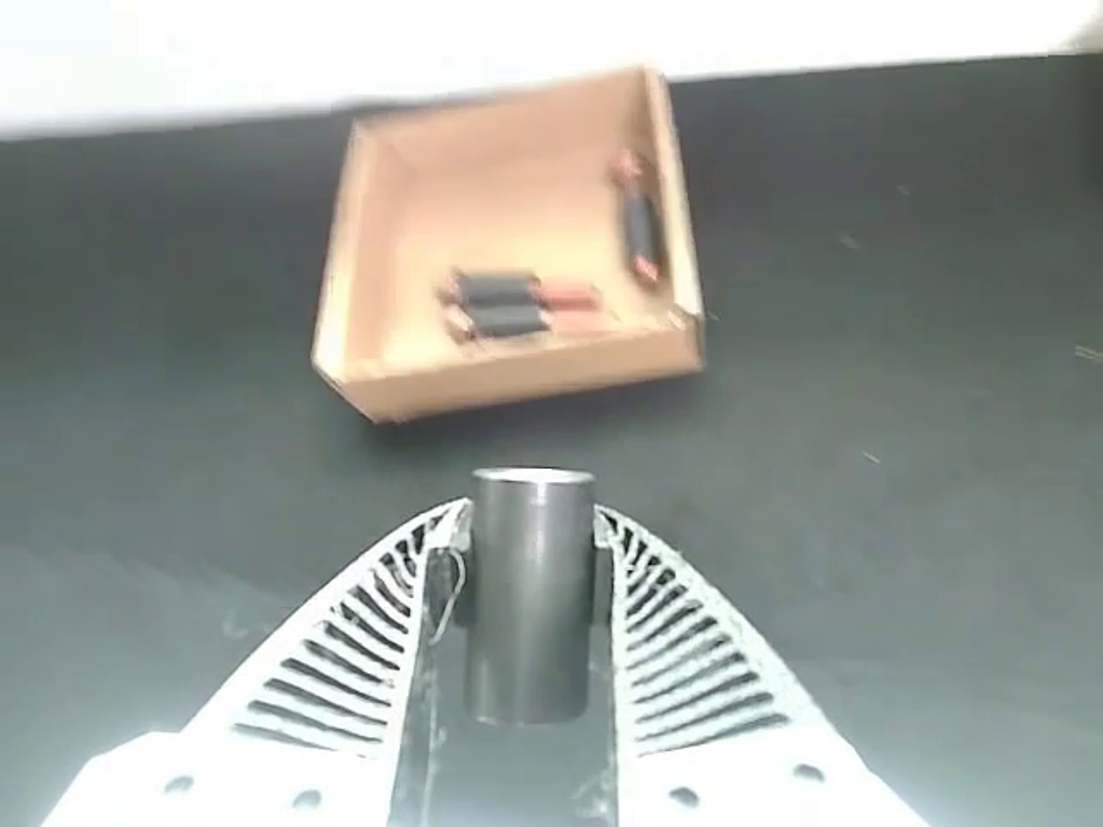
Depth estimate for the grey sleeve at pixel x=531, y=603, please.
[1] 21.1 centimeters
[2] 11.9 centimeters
2

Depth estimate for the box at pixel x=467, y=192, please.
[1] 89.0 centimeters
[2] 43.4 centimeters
2

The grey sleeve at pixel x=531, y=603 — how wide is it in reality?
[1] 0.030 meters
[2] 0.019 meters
2

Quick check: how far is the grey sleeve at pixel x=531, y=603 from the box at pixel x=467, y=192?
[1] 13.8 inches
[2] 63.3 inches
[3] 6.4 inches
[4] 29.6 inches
1

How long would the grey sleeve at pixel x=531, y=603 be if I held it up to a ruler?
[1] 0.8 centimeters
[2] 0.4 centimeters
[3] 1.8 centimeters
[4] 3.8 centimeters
4

